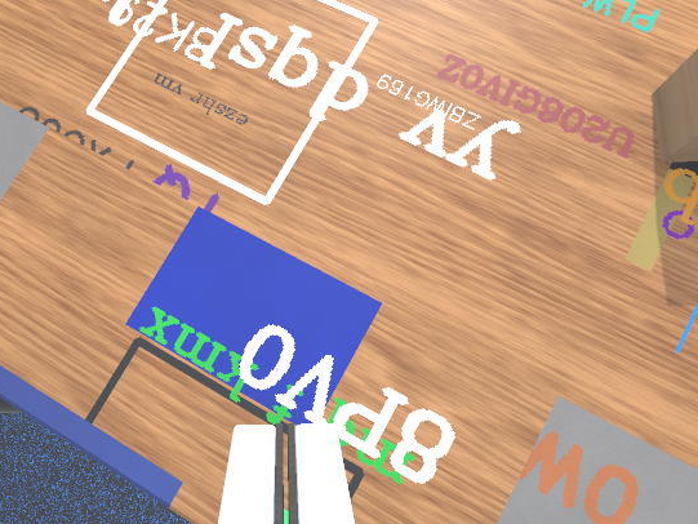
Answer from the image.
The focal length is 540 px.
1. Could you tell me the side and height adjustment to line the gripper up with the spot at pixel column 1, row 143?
Left by 123 millimeters, then up by 58 millimeters.
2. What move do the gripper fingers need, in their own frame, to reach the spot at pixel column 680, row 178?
Right by 152 millimeters, then up by 45 millimeters, then forward by 121 millimeters.
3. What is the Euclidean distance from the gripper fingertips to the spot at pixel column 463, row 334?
Approximately 121 millimeters.
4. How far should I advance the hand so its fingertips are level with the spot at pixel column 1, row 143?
Approximately 158 millimeters.
